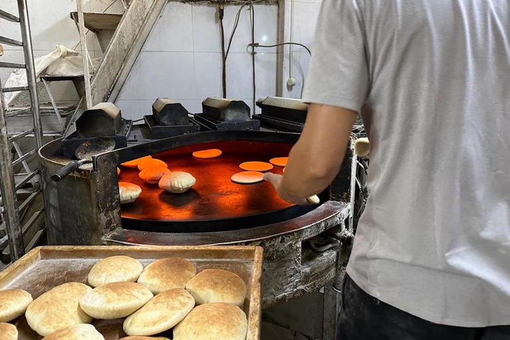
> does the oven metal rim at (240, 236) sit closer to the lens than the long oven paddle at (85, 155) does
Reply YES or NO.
YES
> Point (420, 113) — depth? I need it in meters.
1.19 meters.
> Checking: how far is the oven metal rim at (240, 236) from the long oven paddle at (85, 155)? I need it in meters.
Estimated: 0.82 meters.
